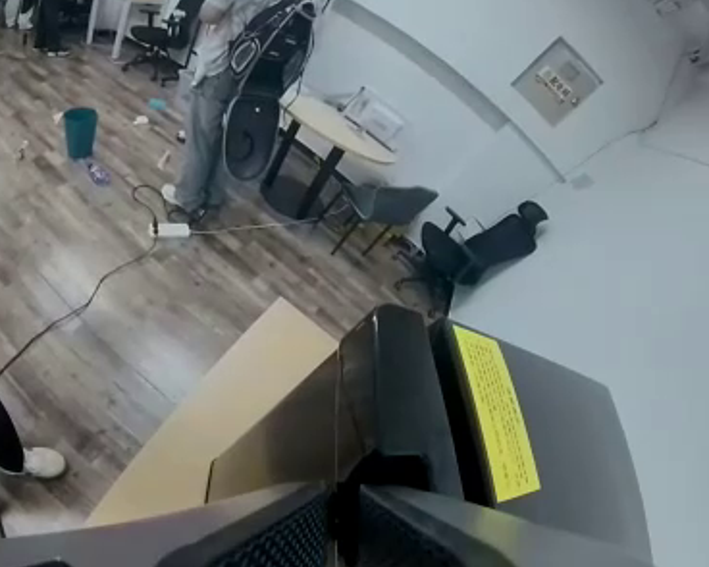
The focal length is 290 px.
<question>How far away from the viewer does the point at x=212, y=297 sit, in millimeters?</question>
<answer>1441 mm</answer>
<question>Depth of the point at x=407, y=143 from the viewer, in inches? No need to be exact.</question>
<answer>100 in</answer>
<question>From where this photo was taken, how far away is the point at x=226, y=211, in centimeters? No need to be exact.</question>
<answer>189 cm</answer>
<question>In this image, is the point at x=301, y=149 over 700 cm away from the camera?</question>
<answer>nope</answer>
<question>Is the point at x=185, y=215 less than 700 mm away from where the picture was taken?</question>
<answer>nope</answer>
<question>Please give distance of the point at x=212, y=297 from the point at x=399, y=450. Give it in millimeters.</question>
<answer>1548 mm</answer>
